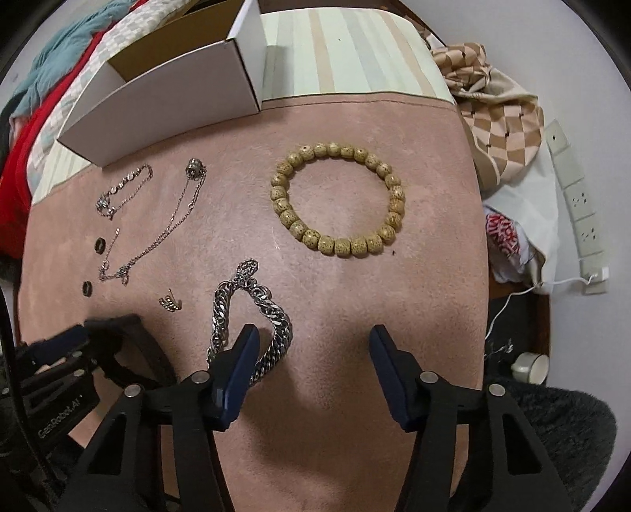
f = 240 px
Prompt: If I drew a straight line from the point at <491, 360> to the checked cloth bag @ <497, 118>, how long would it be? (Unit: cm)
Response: 62.2 cm.

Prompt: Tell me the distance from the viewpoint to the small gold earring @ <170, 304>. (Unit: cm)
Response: 13.3 cm.

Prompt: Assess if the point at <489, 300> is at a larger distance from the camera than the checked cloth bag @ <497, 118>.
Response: Yes.

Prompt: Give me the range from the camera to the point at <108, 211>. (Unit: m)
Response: 0.150 m.

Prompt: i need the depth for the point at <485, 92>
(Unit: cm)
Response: 37.0 cm.

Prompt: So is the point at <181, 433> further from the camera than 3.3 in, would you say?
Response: No.

